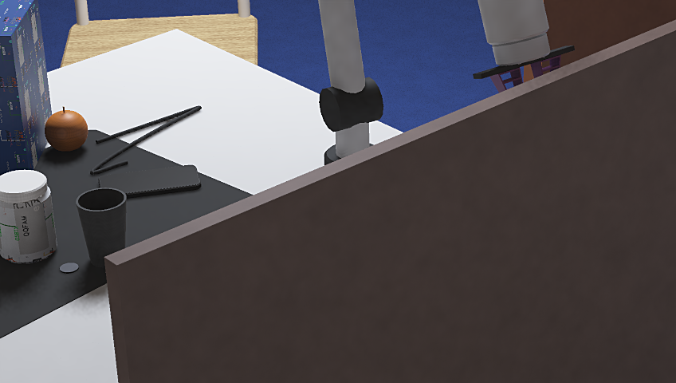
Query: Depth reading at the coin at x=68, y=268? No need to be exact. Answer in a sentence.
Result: The coin at x=68, y=268 lies at roughly 7 ft from the camera.
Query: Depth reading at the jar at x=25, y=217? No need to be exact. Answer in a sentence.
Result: The jar at x=25, y=217 lies at roughly 7 ft from the camera.
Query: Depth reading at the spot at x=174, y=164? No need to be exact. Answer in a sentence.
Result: The spot at x=174, y=164 lies at roughly 8 ft from the camera.
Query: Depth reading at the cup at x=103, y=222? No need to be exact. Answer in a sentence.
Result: The cup at x=103, y=222 lies at roughly 7 ft from the camera.
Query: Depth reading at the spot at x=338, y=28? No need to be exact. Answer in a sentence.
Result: The spot at x=338, y=28 lies at roughly 8 ft from the camera.
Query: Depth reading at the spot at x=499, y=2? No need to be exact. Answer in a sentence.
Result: The spot at x=499, y=2 lies at roughly 6 ft from the camera.
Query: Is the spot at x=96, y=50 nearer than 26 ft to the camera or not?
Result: yes
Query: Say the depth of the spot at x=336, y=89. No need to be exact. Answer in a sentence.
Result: Measured from the camera, the spot at x=336, y=89 is 8 ft away.
